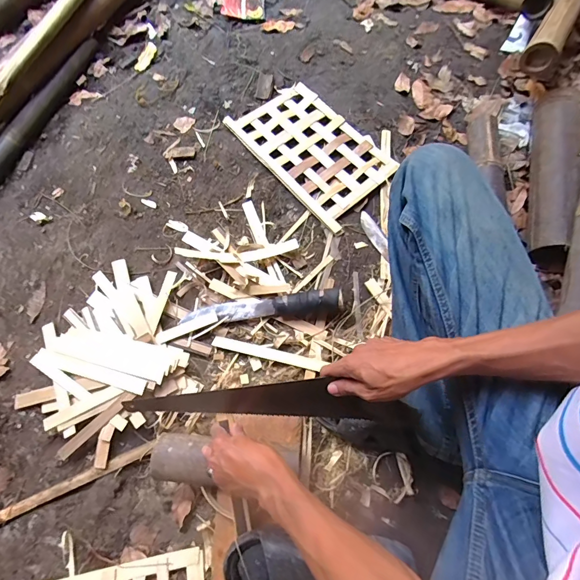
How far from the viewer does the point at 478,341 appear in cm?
37.9

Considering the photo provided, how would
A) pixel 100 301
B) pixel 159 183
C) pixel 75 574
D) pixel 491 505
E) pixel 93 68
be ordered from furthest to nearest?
pixel 93 68 → pixel 159 183 → pixel 100 301 → pixel 75 574 → pixel 491 505

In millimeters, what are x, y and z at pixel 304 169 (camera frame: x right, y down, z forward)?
(33, -277, 827)

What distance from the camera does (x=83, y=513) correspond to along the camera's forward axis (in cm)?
58.6

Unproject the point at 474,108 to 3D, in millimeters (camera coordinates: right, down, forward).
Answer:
(452, -445, 884)

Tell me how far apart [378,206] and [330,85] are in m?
0.380

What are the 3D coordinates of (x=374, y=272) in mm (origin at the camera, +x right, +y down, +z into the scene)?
(173, -35, 736)

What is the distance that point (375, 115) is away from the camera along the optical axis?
0.893m

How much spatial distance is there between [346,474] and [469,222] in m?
0.436

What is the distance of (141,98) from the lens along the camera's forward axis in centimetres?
90.1

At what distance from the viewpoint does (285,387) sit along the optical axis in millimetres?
498

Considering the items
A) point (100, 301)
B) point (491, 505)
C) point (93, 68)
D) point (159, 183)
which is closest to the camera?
point (491, 505)

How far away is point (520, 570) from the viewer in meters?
0.322

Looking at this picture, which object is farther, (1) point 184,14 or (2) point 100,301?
(1) point 184,14

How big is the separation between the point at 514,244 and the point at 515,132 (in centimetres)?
57.9

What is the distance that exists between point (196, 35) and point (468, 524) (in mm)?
1182

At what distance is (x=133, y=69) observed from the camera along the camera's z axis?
941mm

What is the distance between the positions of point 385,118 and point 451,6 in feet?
1.476

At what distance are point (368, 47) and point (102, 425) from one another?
1095mm

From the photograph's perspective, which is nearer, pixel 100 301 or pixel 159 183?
pixel 100 301

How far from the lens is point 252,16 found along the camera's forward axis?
3.307 ft

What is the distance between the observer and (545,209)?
0.718 m

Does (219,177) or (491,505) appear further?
(219,177)
